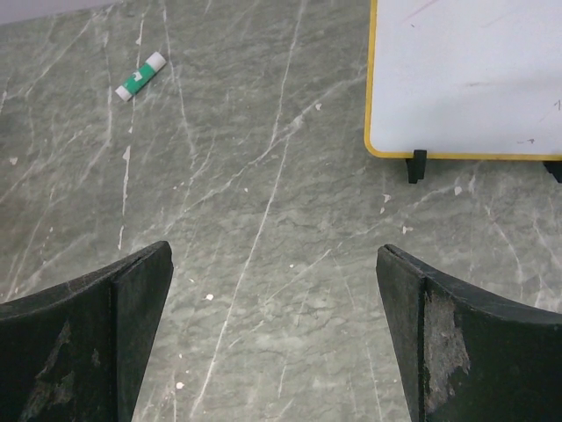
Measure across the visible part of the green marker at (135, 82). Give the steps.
Real size ≈ 8.2 cm
Edge pixels: (120, 97), (162, 56)
Size in pixels = √((162 − 120)² + (97 − 56)²) = 59 px
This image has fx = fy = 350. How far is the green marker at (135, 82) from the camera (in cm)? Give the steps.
Depth = focal length × real size ÷ size in pixels = 350 × 8.2 ÷ 59 = 48.6 cm
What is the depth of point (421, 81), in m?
0.349
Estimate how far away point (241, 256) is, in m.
0.394
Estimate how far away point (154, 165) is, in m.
0.450
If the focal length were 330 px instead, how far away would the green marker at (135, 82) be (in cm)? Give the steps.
Depth = focal length × real size ÷ size in pixels = 330 × 8.2 ÷ 59 = 45.9 cm
